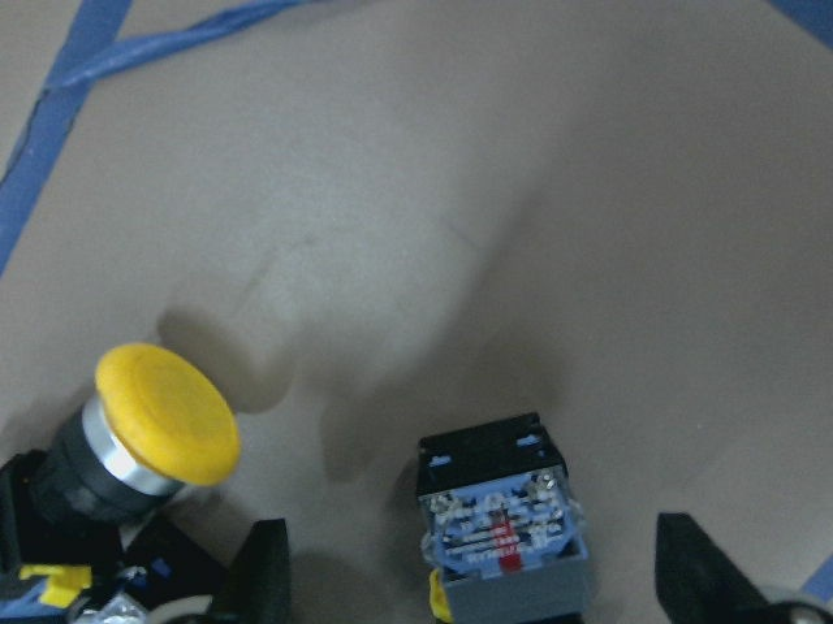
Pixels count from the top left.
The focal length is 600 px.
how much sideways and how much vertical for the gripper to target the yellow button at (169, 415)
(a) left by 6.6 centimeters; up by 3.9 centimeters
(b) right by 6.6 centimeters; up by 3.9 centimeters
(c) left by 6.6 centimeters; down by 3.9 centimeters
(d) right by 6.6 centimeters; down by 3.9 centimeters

a

